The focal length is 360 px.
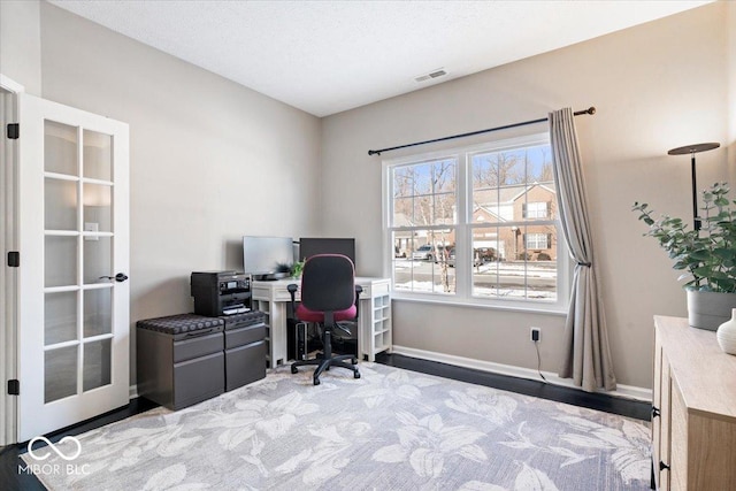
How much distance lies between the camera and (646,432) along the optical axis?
2.26 meters

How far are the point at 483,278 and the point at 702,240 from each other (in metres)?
2.17

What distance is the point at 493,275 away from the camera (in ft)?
11.6

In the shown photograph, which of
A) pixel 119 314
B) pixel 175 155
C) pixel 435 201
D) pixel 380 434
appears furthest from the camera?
pixel 435 201

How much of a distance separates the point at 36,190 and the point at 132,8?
1435mm

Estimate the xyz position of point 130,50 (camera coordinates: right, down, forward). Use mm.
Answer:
(-1939, -1597, 2904)

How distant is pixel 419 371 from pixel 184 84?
3476 millimetres

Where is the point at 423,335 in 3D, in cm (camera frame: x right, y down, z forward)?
(61, 98, 388)

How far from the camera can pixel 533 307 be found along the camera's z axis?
3279 mm

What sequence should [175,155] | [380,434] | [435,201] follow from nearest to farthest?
[380,434]
[175,155]
[435,201]

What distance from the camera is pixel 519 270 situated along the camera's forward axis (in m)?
3.39

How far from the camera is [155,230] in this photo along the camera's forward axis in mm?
3047

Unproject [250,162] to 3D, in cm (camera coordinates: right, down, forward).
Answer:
(-128, -90, 385)

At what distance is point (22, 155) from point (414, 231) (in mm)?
3283

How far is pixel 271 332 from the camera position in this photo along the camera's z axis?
3516 millimetres

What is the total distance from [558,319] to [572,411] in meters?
0.81

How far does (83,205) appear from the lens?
8.30 feet

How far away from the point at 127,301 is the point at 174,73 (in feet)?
6.69

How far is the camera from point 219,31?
2.81 metres

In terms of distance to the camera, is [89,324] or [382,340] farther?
[382,340]

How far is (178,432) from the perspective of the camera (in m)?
2.29

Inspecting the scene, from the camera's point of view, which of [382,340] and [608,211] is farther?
[382,340]
